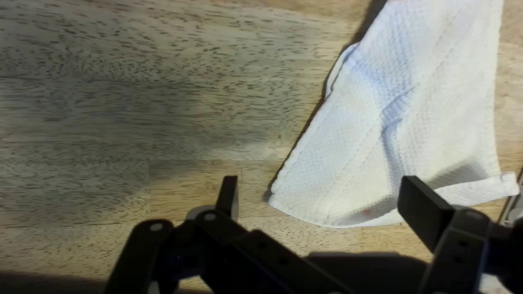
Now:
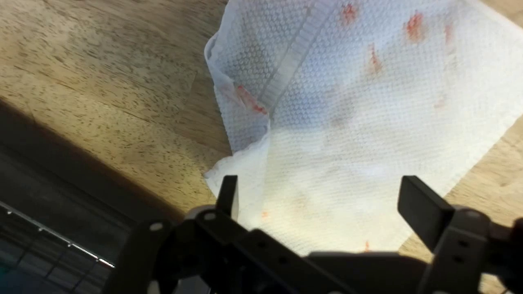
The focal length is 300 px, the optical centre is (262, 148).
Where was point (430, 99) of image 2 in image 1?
[374, 97]
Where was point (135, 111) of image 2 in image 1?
[101, 219]
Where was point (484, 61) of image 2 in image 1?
[406, 49]
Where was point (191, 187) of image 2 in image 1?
hidden
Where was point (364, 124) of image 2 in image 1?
[325, 141]
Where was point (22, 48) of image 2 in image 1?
out of view
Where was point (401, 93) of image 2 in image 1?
[347, 103]
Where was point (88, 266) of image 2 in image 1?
out of view
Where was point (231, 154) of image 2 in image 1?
hidden
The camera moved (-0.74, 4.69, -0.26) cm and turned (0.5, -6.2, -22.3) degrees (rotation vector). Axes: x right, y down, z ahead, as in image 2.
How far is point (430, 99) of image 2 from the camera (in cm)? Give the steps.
In image 1: (374, 97)
Lens distortion: small
With the camera's turn undone = (374, 97) rotated by (-0.5, 6.2, 22.3) degrees = (423, 152)
Shift in y = 152 - 99 = 53 px
Pixels from centre = 152 - 148 = 4 px
Depth = (focal length × move down - pixels from centre × move ahead) / shift = (300 × 4.69 - 4 × (-0.26)) / 53 = (1407 - (-1.04)) / 53 = 1408.04 / 53 = 26.6 cm
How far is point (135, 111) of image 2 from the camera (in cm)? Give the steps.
In image 1: (101, 219)
Lens distortion: small
With the camera's turn undone = (101, 219) rotated by (-0.5, 6.2, 22.3) degrees = (126, 161)
Shift in y = 161 - 111 = 50 px
Pixels from centre = 161 - 148 = 13 px
Depth = (focal length × move down - pixels from centre × move ahead) / shift = (300 × 4.69 - 13 × (-0.26)) / 50 = (1407 - (-3.38)) / 50 = 1410.38 / 50 = 28.2 cm
